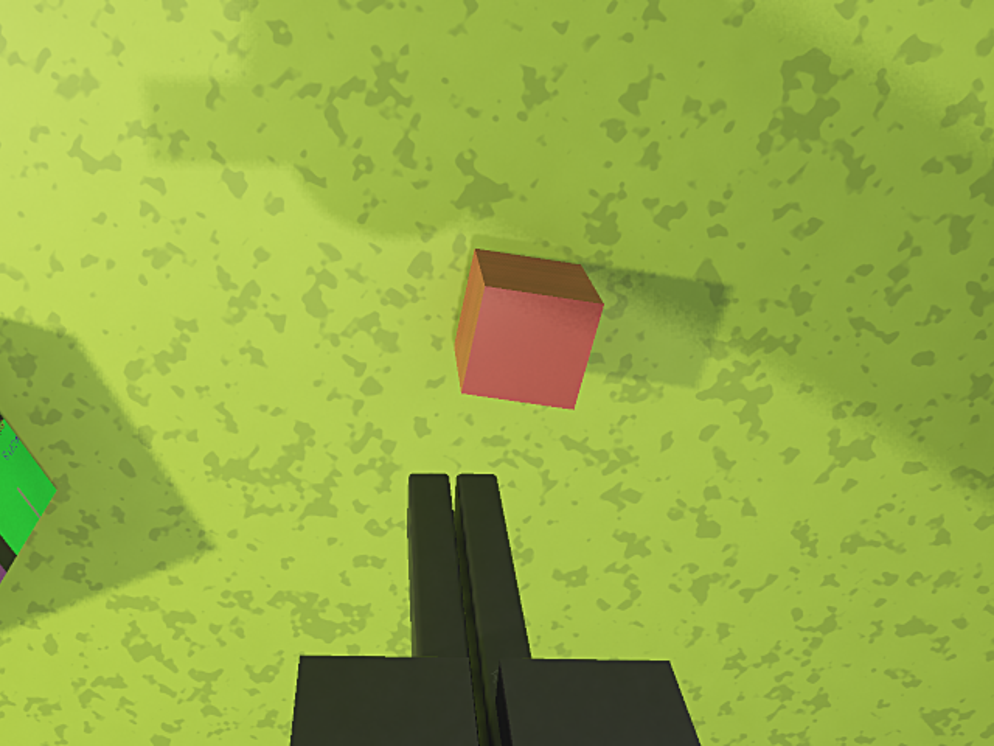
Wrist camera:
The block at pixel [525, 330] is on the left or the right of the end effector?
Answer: right
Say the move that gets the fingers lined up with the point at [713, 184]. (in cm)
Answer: right: 7.5 cm and up: 0.5 cm
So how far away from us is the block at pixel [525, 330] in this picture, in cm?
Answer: 21.5 cm
